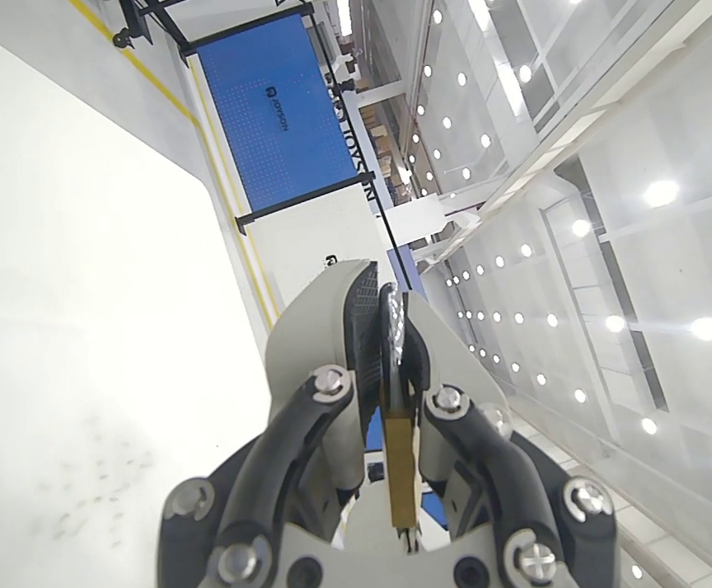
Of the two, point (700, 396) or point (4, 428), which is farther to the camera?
point (700, 396)

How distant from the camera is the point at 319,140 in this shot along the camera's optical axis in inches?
126.69

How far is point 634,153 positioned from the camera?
3981 mm

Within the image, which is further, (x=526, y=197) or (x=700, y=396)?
(x=526, y=197)

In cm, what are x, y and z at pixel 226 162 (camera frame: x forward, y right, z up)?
(325.6, -102.9, 104.2)

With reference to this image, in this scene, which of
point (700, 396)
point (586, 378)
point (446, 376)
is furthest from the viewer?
point (586, 378)

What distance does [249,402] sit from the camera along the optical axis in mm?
591

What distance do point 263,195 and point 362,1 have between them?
5.259m

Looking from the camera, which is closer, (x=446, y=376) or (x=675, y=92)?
(x=446, y=376)

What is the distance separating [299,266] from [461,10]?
447.4cm

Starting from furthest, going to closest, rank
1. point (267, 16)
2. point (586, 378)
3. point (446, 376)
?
1. point (586, 378)
2. point (267, 16)
3. point (446, 376)

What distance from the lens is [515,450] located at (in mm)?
76

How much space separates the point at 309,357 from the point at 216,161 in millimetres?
3505

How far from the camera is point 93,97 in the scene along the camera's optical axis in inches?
69.80

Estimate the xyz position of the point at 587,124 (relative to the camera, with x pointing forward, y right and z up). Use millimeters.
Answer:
(4222, 2632, 1933)

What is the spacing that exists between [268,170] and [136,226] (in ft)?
9.804

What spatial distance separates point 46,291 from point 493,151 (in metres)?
6.683

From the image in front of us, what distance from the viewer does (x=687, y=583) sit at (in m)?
3.922

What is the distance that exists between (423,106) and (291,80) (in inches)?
187.41

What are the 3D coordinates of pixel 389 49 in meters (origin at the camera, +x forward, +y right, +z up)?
(7.057, 0.592, 4.399)

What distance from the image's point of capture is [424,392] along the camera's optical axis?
92mm

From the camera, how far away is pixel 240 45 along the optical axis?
3248mm

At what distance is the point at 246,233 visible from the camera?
10.794 ft
